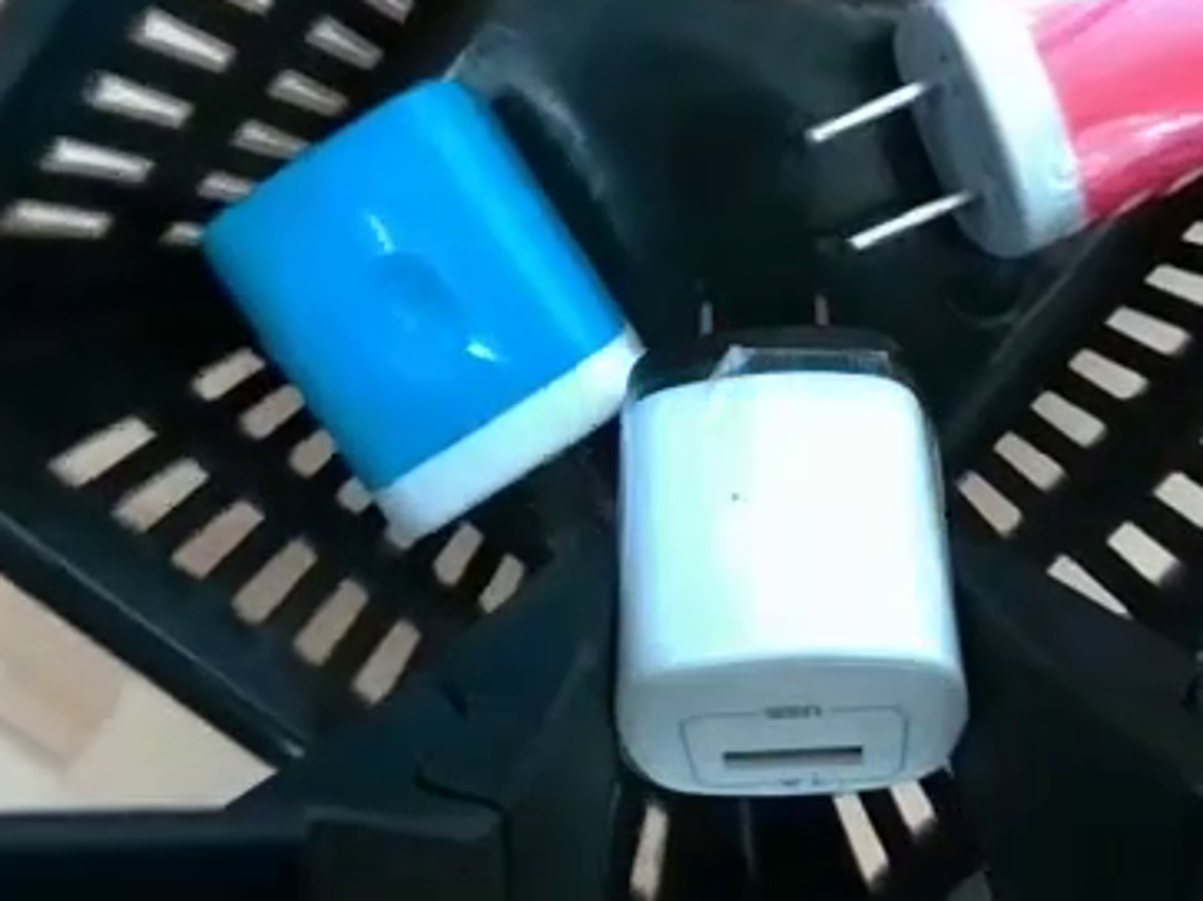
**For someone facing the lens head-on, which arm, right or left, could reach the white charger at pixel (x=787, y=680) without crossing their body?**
left

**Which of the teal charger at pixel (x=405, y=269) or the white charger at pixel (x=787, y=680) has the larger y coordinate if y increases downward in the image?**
the white charger

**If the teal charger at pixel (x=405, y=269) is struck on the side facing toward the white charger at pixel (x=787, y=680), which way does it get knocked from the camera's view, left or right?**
left

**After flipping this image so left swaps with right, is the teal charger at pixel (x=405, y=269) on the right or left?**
right

